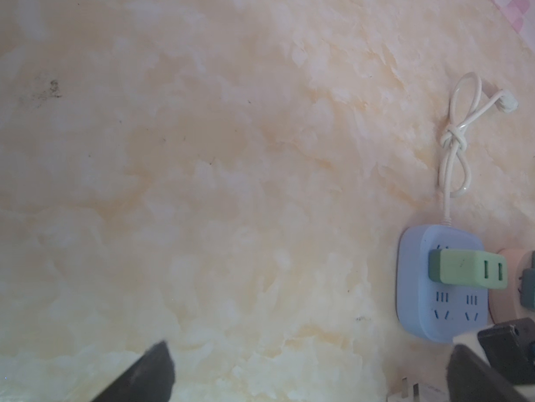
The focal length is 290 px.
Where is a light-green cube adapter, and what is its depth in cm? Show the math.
Location: (455, 266)
Edge pixels: (466, 285), (470, 250)
Span in the image = sqrt((470 - 466)^2 + (285 - 250)^2) = 35 px
True span: about 2.6 cm
Distance from the camera = focal length * true span / span in the image = 290 * 2.6 / 35 = 21.5 cm
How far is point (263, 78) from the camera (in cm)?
24.1
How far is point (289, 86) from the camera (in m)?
0.251
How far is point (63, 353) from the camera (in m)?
0.160
